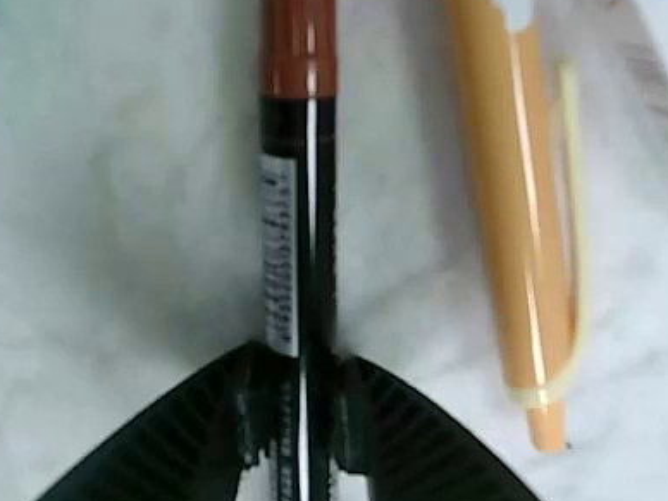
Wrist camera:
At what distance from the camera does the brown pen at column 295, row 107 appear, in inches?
~4.0 in.
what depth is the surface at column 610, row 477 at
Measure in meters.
~0.129 m.
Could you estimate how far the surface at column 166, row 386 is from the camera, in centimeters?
~12.2 cm.
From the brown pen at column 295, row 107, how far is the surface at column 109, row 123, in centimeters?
~2.6 cm.
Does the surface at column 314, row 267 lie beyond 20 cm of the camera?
No.
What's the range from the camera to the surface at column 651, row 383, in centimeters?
~12.3 cm.
